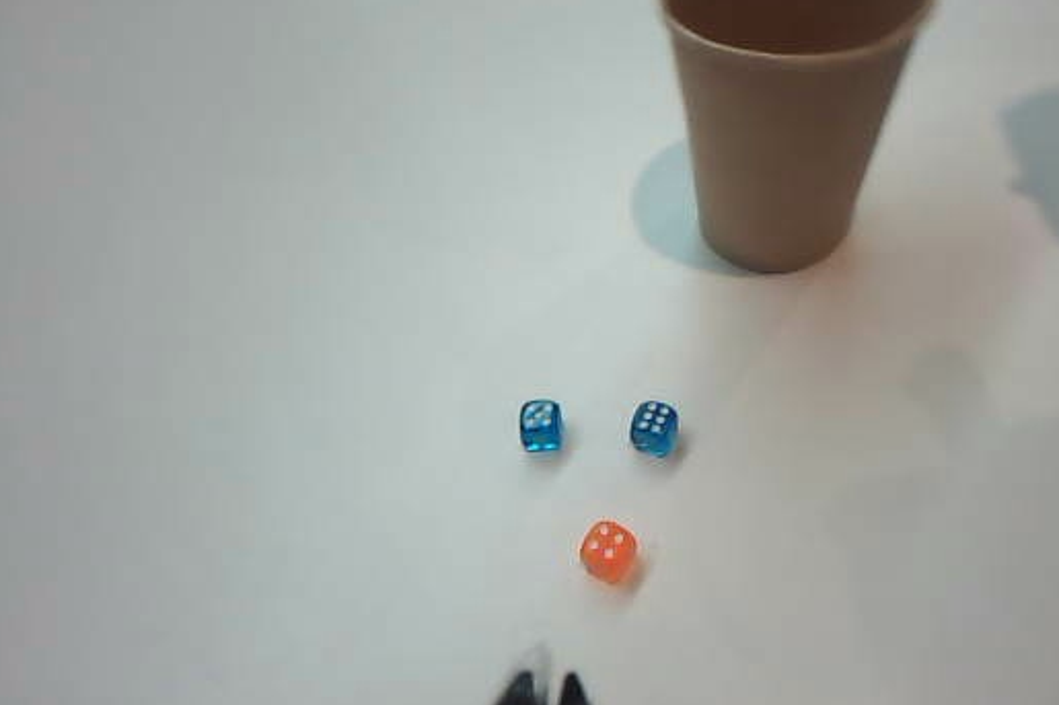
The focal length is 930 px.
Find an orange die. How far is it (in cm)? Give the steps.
Position in the image: (611, 553)
Opposite edges: (600, 582), (619, 525)
Span in the image = √((619 - 600)² + (582 - 525)²) = 60 px
Physical span ≈ 1.6 cm
Distance = focal length × physical span / span in the image = 930 × 1.6 / 60 = 24.8 cm
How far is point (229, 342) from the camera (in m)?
0.32
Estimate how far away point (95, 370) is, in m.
0.31
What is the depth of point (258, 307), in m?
0.33
